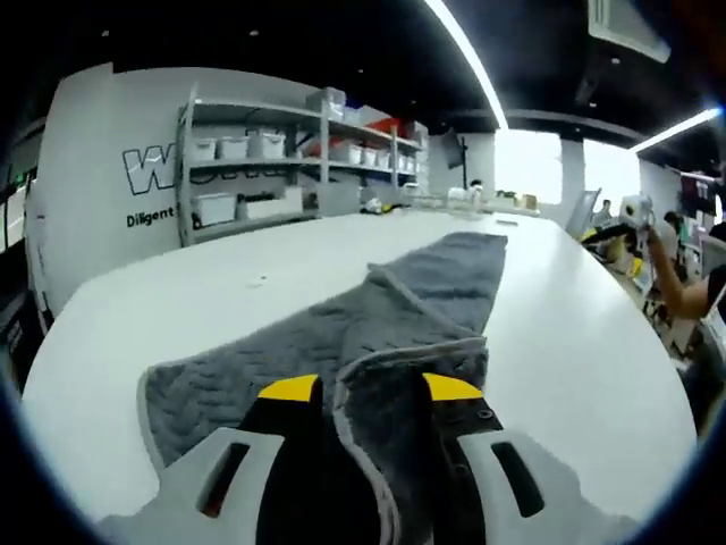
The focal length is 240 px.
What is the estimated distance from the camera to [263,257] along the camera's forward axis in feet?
1.669

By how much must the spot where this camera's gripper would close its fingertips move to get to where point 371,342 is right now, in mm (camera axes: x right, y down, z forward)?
(5, 4, 56)

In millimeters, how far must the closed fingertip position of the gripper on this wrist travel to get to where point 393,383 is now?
30

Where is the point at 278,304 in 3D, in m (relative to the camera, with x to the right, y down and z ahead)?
(-0.110, 0.041, 0.280)

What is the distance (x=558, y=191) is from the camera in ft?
13.370

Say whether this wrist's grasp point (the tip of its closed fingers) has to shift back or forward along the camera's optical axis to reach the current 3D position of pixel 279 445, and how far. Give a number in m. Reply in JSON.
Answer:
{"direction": "back", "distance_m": 0.062}

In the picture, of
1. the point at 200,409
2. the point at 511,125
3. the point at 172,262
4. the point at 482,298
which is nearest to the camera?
the point at 200,409

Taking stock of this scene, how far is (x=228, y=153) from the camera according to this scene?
171.0cm

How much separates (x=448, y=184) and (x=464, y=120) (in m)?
1.775

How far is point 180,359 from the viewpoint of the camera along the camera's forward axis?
162 millimetres

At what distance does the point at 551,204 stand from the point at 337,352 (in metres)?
6.167

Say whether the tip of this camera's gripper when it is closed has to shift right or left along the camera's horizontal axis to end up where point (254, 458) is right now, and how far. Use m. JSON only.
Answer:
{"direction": "left", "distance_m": 0.036}

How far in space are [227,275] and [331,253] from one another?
0.728ft

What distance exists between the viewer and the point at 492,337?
0.200 metres

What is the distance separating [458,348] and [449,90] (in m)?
4.971

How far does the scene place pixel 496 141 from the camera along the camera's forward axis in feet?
15.272

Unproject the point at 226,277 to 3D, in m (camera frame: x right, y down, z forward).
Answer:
(-0.254, 0.011, 0.380)

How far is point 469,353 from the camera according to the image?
0.155 m

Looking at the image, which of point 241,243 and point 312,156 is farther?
point 312,156

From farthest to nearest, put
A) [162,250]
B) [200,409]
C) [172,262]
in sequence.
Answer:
[162,250], [172,262], [200,409]

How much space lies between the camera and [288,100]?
2.479 metres

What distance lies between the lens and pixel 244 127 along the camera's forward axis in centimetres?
214.7

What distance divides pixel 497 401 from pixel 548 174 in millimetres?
6204

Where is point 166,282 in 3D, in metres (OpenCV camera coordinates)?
(-0.407, 0.021, 0.359)

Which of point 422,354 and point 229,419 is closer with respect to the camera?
point 229,419

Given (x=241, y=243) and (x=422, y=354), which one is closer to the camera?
(x=422, y=354)

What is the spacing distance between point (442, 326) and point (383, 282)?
4.08 inches
